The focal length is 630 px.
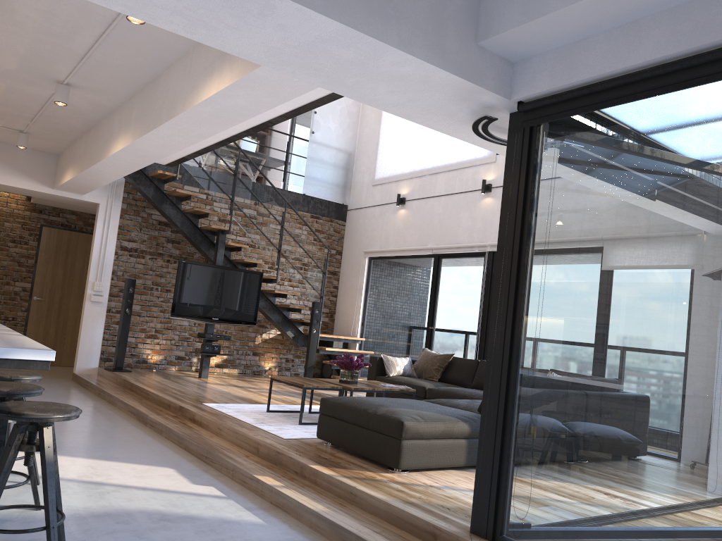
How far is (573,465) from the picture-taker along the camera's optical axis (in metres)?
2.62

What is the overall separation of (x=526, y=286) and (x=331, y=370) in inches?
290

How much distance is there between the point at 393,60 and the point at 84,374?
7002 mm

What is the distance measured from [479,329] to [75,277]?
6.29 m

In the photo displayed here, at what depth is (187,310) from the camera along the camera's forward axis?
8055mm

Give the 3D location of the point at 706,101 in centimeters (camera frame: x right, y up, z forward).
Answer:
(131, 68, 237)

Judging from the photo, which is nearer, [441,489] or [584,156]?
[584,156]

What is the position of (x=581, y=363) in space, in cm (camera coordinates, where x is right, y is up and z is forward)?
(94, -35, 265)

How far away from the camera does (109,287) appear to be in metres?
8.39

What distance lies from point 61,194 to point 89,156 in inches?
75.2

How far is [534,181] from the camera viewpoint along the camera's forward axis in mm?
2980

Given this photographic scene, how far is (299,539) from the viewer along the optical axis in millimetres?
3198

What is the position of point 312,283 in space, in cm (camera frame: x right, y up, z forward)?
(-71, -5, 913)

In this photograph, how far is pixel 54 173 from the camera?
7.98m

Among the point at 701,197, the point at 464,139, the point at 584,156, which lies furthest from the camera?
the point at 464,139

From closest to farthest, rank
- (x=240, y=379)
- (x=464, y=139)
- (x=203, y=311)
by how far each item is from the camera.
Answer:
(x=464, y=139), (x=203, y=311), (x=240, y=379)

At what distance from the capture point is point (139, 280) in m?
8.62

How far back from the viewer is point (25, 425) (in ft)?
8.42

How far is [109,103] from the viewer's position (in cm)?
567

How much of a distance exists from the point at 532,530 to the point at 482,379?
170 inches

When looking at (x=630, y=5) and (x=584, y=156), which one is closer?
(x=630, y=5)

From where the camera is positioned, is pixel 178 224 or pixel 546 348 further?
pixel 178 224

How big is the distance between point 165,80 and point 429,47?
271 centimetres
